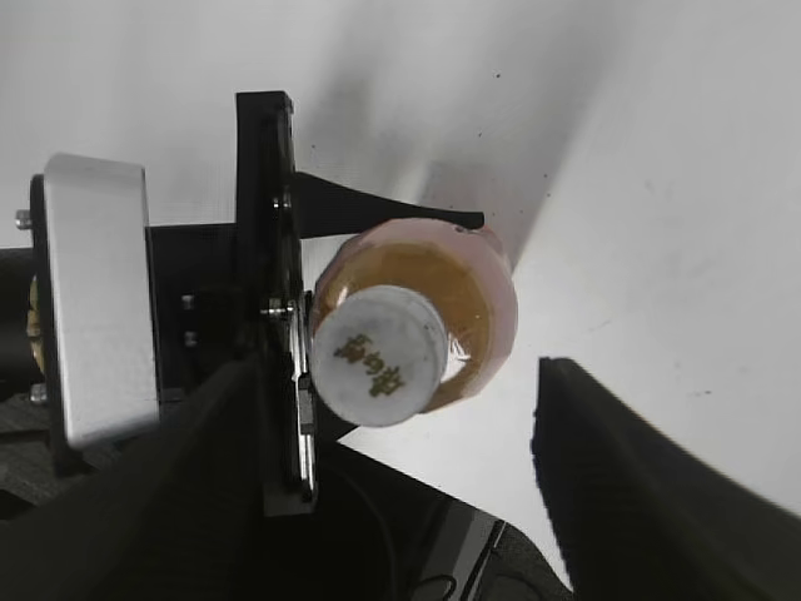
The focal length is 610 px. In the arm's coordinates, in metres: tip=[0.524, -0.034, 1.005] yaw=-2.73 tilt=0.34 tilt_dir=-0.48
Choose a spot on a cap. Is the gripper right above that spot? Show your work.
Cap: at (378, 357)
Spot straight below the gripper: (397, 406)
Gap right in the image ≈ -0.004 m
Gap up in the image ≈ 0.009 m
Image right, in the arm's axes = (cos(yaw), sin(yaw)) = (cos(-2.73), sin(-2.73)) = (-0.916, -0.400)
Image up, in the arm's axes = (-sin(yaw), cos(yaw)) = (0.400, -0.916)
Move = gap right × image right + gap up × image up = -0.004 × (-0.916, -0.400) + 0.009 × (0.400, -0.916) = (0.007, -0.007) m
Target = tip + move = (0.524, -0.034) + (0.007, -0.007) = (0.531, -0.041) m
Distance to move = √(0.007² + (-0.007)²) = 0.010 m
Lined up (within 0.02 m)? 0.010 < 0.02, so yes
